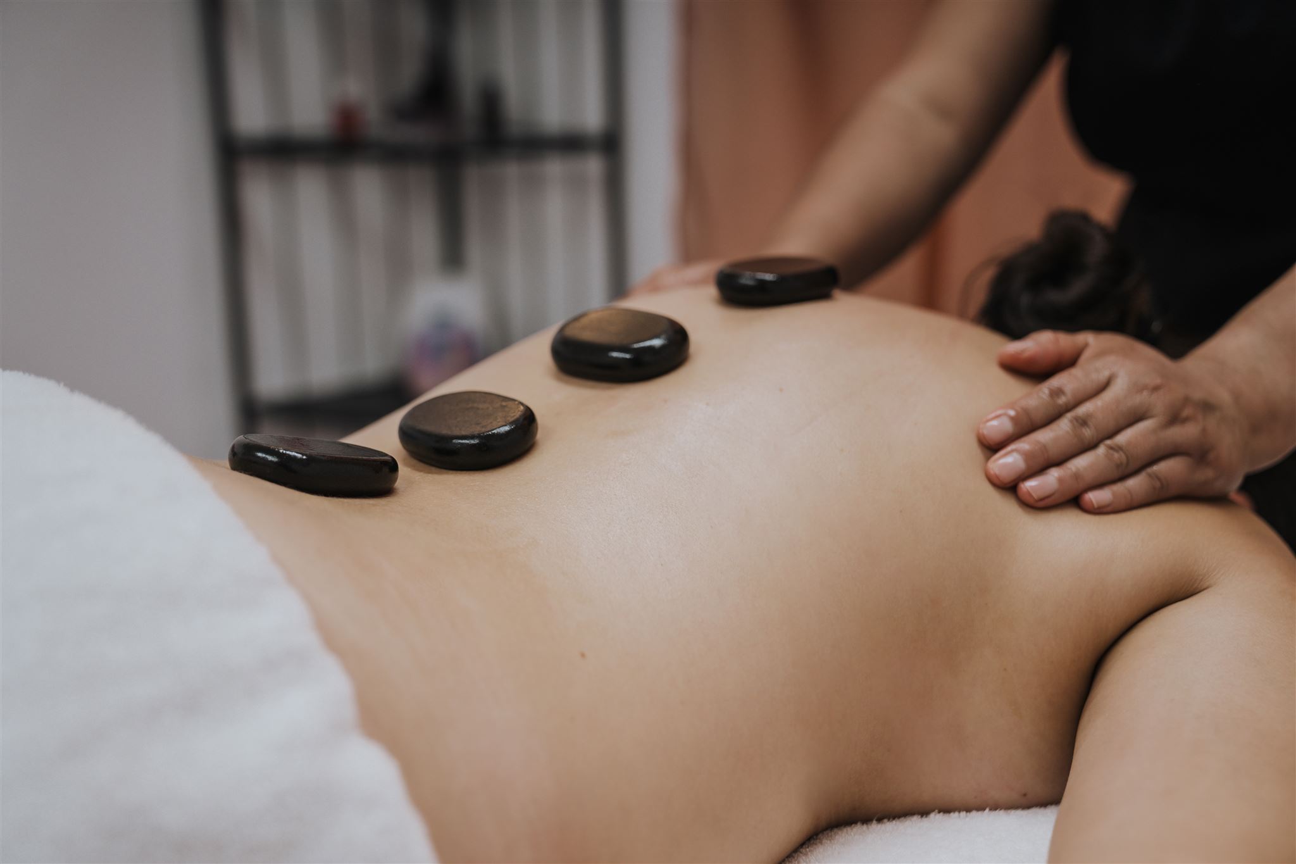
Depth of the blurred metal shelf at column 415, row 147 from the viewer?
175.5 centimetres
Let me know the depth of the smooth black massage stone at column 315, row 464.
57.0 centimetres
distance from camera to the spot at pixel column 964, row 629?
66.6 centimetres
